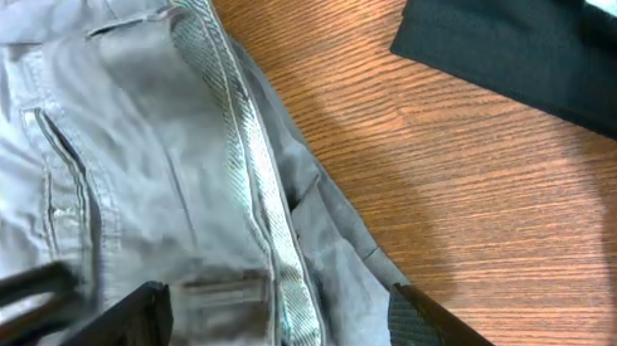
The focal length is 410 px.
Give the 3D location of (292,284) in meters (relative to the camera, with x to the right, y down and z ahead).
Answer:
(-0.008, 0.051, 0.190)

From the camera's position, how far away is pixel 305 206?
0.193m

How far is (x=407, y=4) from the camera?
0.161 m

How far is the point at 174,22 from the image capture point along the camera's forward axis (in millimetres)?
167

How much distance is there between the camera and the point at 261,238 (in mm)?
192

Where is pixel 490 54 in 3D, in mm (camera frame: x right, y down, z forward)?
(69, -45, 158)

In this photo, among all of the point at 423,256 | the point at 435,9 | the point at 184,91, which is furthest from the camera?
the point at 423,256

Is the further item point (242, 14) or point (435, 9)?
point (242, 14)

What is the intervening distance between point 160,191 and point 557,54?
184 mm

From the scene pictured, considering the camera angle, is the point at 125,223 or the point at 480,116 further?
the point at 125,223

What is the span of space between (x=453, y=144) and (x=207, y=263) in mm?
133

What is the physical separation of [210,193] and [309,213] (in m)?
0.048

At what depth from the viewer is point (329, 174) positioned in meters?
0.206

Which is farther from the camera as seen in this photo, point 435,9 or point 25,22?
point 25,22

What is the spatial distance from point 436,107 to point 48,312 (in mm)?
178

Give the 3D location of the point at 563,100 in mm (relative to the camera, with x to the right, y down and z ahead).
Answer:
(96, -28, 160)

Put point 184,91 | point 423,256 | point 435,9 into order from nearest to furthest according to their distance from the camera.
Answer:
point 435,9 < point 184,91 < point 423,256

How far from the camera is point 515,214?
0.184m

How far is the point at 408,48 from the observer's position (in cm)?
16.7

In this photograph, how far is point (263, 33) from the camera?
0.632 feet

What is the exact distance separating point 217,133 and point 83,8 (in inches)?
3.89

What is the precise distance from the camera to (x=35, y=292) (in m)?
0.158

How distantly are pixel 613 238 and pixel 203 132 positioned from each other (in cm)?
17.9
